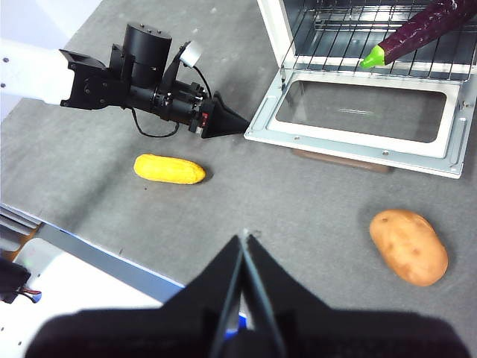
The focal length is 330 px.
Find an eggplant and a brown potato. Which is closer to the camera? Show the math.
Eggplant: at (425, 29), depth: about 42.6 cm
Brown potato: at (409, 245), depth: about 35.6 cm
Compare the depths: 35.6 < 42.6
Answer: brown potato
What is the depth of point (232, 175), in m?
0.545
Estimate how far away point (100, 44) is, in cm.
87.9
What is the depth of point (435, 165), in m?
0.404
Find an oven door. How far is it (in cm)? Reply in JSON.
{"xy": [364, 120], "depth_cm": 51.7}
